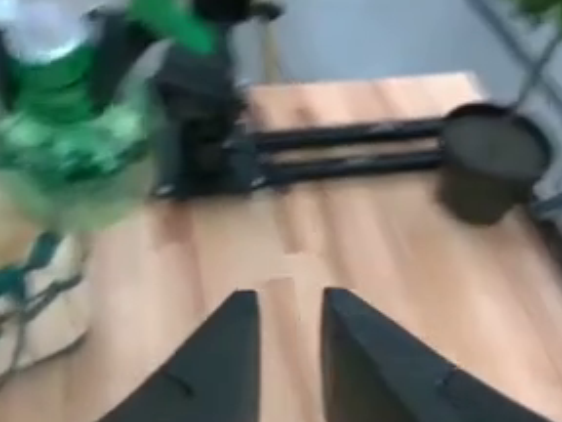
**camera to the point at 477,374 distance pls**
608 millimeters

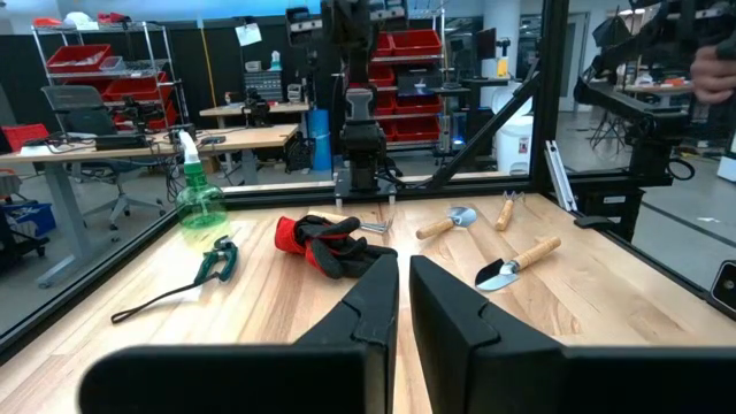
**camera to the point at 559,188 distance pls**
698 millimeters

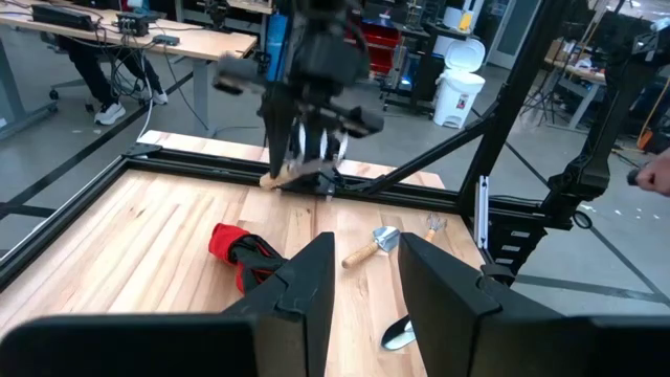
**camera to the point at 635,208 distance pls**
3097 millimeters

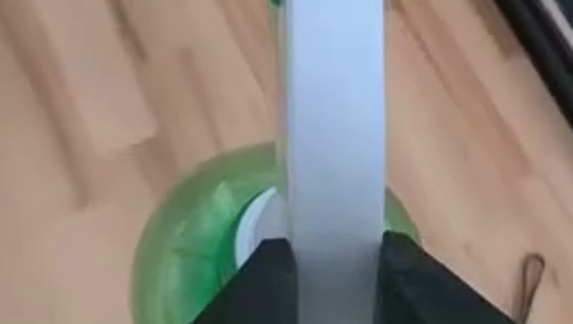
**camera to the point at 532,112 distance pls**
483 millimeters

